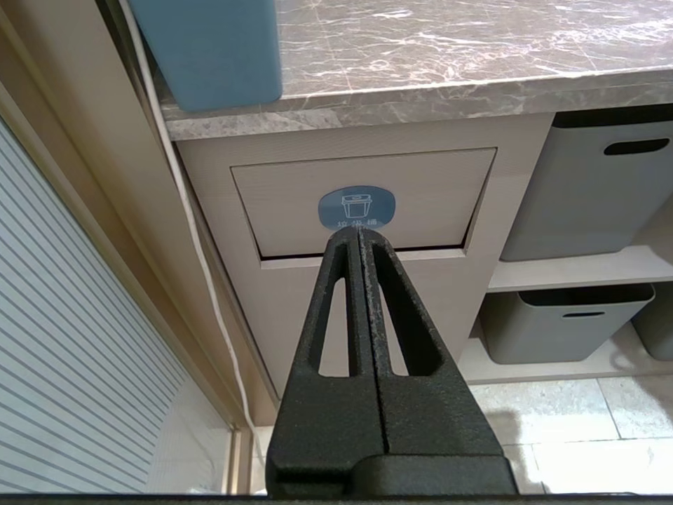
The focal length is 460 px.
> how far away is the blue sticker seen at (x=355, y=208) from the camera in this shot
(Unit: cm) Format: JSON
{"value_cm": 60.2}
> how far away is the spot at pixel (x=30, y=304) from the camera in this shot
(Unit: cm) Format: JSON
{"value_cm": 36.6}
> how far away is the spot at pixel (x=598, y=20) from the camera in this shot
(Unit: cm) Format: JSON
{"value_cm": 46.8}
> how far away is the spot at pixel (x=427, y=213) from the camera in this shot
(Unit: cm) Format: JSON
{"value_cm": 62.2}
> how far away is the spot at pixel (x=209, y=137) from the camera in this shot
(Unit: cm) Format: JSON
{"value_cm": 43.8}
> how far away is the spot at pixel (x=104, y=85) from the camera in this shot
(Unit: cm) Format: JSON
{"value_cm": 36.6}
